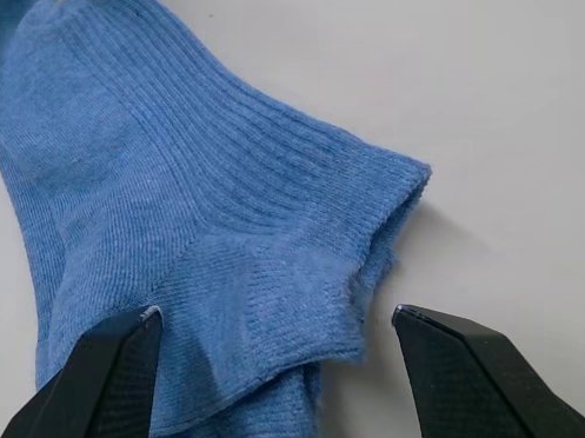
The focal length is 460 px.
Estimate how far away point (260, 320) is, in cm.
9.8
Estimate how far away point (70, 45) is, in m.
0.171
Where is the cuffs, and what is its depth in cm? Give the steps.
Location: (313, 261)
Edges: (272, 239), (380, 279)
Apparent size = sqrt((380 - 272)**2 + (279 - 239)**2) = 115 px
Actual size ~ 2.8 cm
Distance = focal length * actual size / apparent size = 460 * 2.8 / 115 = 11.2 cm
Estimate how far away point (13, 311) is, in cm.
13.4
